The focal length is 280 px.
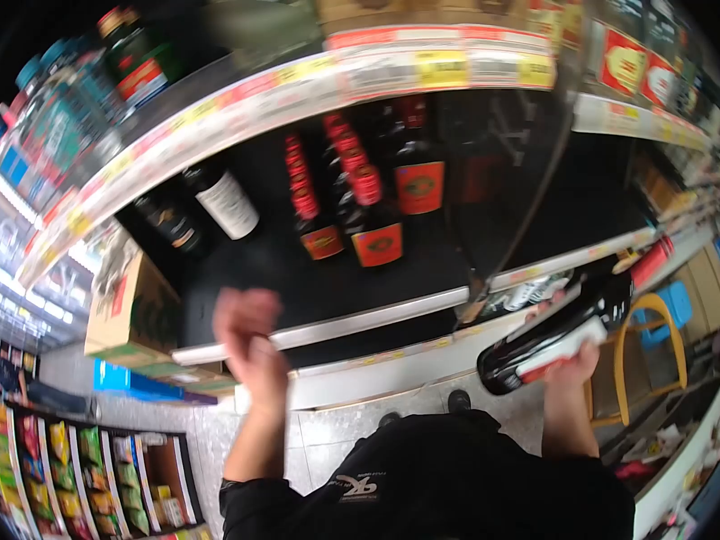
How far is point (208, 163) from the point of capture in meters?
0.381

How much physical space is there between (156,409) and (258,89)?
2.215m

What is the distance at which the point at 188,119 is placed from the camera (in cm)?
10.7

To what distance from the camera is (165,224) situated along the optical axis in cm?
41.8

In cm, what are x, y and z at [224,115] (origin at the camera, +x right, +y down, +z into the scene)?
(-6.8, -7.9, 11.2)

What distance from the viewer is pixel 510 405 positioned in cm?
120.4

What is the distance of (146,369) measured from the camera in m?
0.451

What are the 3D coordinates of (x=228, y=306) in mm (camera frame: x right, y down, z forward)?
(-136, 37, 261)

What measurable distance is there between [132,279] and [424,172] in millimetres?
545

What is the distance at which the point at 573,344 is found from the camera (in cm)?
22.2

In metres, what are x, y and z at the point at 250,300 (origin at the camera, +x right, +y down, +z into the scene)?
(-0.117, 0.032, 0.277)

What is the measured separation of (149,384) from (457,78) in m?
0.843

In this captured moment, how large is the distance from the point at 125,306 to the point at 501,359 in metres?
0.604

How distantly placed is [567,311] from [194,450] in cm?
195.0

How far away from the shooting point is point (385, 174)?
38.1 cm

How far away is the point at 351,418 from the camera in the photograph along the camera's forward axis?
4.316 ft

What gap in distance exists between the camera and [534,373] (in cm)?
26.1
